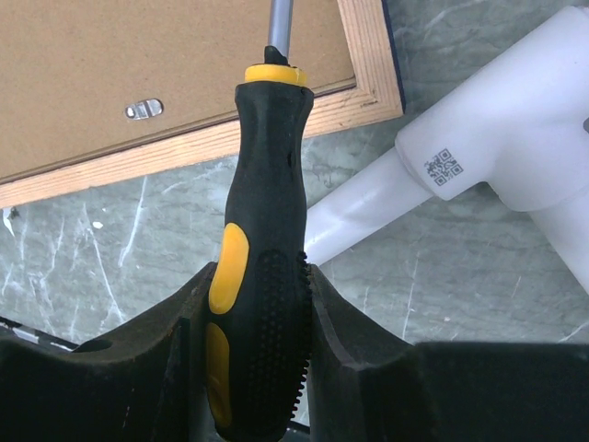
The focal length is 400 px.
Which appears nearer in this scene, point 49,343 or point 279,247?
point 279,247

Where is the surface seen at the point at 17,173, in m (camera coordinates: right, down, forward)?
(-0.176, -0.030, 0.245)

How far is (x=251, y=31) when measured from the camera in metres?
0.162

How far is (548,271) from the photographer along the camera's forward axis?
0.605 ft

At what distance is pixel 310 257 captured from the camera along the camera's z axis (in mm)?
186

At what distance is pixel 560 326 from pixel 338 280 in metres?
0.108

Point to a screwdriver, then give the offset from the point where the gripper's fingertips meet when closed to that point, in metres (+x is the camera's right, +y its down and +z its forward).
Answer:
[267, 184], offset (0.005, -0.028, -0.041)

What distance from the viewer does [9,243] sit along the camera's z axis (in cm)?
29.8

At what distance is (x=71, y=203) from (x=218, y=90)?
144mm

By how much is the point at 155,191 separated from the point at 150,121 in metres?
0.047

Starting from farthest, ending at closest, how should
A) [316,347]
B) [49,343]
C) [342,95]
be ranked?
[49,343], [342,95], [316,347]

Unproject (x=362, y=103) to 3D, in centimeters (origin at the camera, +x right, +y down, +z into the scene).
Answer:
(2.6, -4.5, 15.4)

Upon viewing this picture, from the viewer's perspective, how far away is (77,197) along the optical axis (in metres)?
0.252

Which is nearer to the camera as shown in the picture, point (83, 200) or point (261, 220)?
point (261, 220)

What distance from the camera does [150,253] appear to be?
256mm

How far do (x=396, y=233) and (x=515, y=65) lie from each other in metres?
0.090

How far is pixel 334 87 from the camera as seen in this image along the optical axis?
0.165 m

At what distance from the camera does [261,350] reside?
4.14 inches
